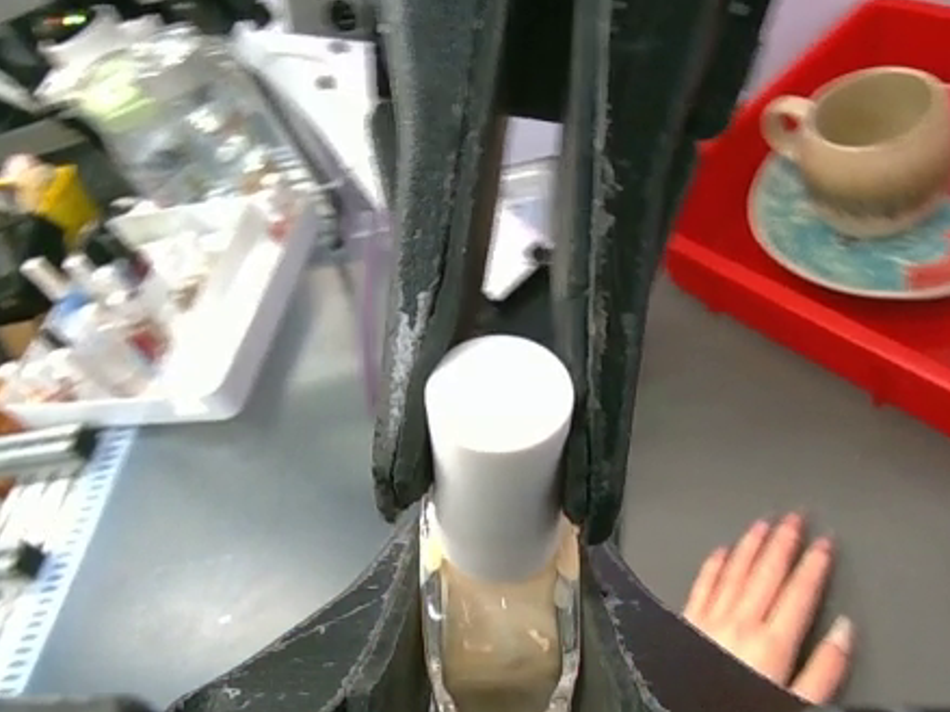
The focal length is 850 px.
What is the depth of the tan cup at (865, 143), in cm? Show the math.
True size ≈ 11.3 cm
Edges: (843, 76), (894, 232)
Size in the image = sqrt((894 - 843)^2 + (232 - 76)^2) = 164 px
Distance = focal length * true size / size in the image = 850 * 11.3 / 164 = 58.6 cm
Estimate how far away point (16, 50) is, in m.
1.57
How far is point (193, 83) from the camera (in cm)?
80.7
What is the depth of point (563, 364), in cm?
9.4
